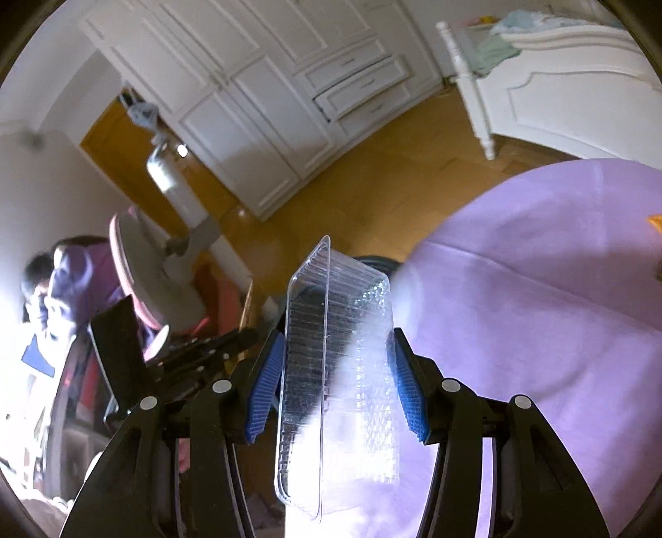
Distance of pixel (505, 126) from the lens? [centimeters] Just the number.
78.3

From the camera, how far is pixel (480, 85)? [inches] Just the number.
27.8

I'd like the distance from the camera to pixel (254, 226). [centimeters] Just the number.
197.8

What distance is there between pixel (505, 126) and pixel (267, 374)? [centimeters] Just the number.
124.8

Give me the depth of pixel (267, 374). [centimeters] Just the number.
9.0

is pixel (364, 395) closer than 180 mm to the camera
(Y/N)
Y

